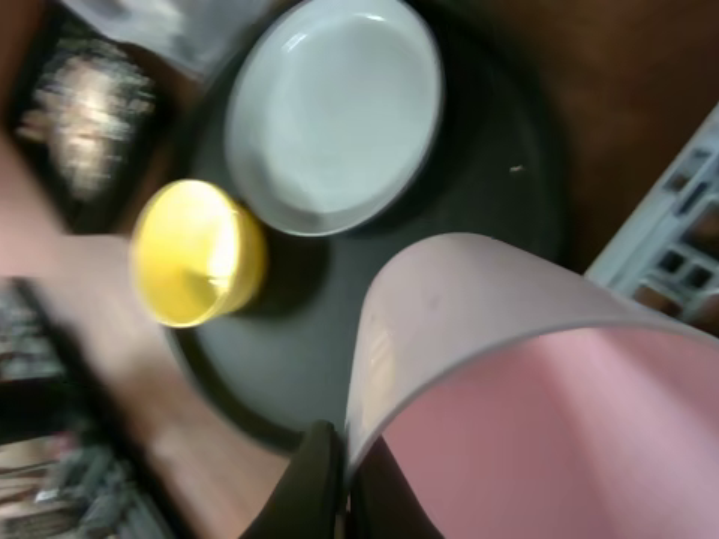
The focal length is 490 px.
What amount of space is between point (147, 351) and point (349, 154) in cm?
28.2

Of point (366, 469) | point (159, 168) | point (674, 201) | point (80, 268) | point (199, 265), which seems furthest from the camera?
point (80, 268)

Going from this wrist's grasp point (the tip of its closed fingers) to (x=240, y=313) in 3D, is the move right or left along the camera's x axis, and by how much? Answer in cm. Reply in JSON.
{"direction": "left", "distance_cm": 10.0}

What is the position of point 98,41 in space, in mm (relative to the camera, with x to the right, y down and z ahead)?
(-307, -268, 554)

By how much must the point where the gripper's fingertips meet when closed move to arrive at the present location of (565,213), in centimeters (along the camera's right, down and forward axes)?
(12.9, -6.9, 20.5)

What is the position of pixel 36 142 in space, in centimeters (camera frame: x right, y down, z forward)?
(-39.6, -15.5, 57.8)

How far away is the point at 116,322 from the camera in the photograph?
503 mm

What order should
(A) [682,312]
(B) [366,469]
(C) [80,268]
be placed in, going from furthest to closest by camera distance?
(C) [80,268], (A) [682,312], (B) [366,469]

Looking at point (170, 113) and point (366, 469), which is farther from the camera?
point (170, 113)

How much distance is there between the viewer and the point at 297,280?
0.394 meters

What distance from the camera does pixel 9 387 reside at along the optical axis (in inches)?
17.67

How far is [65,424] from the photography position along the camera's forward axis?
0.481 meters

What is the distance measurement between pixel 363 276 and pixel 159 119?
0.268 m

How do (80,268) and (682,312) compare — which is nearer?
(682,312)

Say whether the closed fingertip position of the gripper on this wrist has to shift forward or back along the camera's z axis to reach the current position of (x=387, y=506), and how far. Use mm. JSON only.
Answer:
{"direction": "back", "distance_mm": 33}

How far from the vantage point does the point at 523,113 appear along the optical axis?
31.5 centimetres

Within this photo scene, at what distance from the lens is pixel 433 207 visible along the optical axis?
342mm

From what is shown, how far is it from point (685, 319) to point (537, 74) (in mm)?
170

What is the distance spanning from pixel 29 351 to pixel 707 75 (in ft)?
2.129

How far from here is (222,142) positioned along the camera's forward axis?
0.446 metres

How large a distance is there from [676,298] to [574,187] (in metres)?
0.086

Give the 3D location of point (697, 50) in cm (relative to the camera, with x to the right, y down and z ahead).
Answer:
(19.2, -12.5, 28.0)

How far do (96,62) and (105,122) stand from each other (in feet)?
0.271

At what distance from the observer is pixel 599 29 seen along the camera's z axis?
30.5 cm

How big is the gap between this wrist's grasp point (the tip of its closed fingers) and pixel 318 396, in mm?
288

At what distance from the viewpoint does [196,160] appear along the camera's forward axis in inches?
18.10
